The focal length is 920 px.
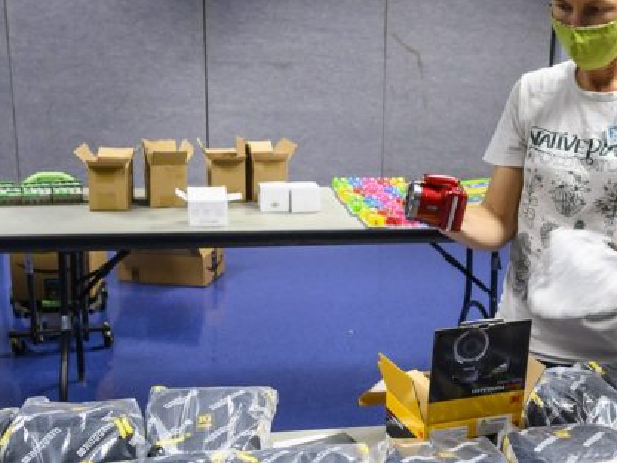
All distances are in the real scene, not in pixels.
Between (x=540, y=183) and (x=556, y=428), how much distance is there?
1.84 ft

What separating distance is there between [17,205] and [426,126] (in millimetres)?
3678

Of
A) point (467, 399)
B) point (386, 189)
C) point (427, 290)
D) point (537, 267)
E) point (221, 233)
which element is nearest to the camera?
point (467, 399)

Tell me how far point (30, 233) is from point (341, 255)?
292cm

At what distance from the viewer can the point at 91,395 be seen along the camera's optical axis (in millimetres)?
3835

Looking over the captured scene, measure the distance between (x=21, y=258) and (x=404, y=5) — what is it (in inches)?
131

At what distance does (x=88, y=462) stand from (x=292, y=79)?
5458 millimetres

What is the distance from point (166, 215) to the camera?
3742 mm

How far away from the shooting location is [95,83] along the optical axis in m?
6.56

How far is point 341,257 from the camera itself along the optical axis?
608 cm

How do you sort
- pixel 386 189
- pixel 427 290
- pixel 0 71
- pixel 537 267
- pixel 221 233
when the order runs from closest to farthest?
pixel 537 267 < pixel 221 233 < pixel 386 189 < pixel 427 290 < pixel 0 71

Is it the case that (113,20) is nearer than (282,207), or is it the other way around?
(282,207)

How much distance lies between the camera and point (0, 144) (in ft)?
21.5

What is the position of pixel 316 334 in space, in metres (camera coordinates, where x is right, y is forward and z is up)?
(0.05, 4.60, -0.52)

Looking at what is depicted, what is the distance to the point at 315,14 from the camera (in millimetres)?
6637

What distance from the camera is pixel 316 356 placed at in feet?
14.1

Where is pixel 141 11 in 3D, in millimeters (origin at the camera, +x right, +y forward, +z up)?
(-1088, 6509, 1453)

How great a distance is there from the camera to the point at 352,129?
682cm

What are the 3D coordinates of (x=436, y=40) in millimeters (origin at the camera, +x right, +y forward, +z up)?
(943, 6772, 1374)

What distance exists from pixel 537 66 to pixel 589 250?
5.34 m

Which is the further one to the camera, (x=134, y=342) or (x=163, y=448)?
(x=134, y=342)

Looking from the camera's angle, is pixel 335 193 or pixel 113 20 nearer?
pixel 335 193

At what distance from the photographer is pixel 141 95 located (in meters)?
6.61
